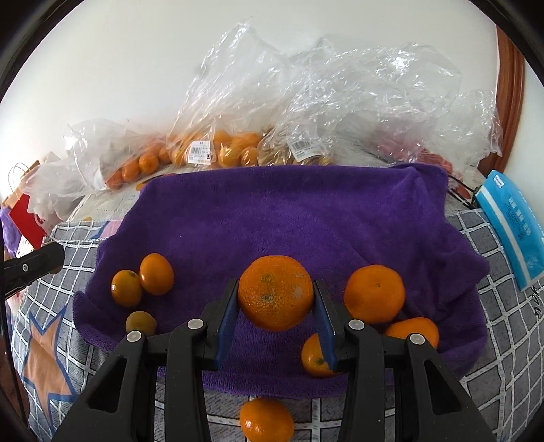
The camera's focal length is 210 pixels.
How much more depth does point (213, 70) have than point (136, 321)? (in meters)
0.105 meters

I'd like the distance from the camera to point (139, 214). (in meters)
0.198 meters

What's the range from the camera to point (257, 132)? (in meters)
0.295 meters

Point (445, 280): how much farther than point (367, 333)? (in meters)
0.058 meters

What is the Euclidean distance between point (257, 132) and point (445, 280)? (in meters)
0.305 meters

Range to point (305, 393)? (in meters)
0.084 meters

